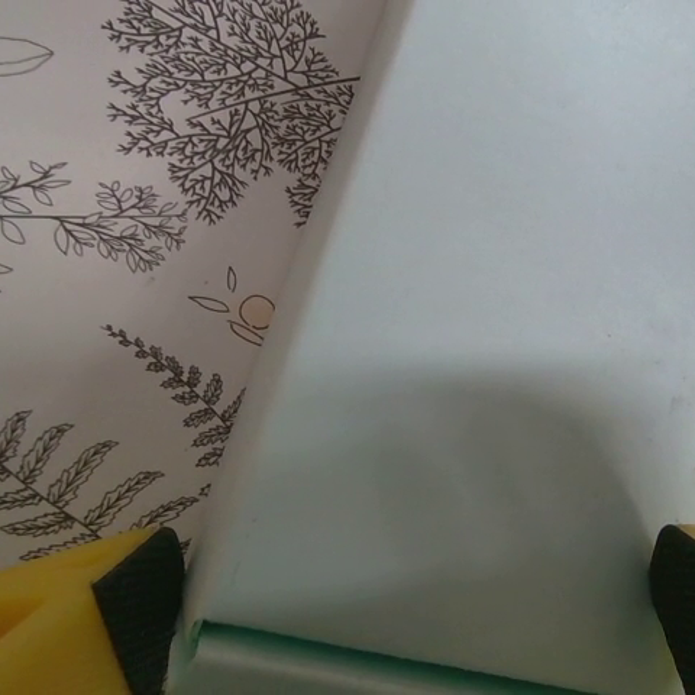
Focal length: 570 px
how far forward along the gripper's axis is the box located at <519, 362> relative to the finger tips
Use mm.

approx. 18 mm

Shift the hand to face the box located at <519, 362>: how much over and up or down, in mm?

right: 17 mm; up: 27 mm

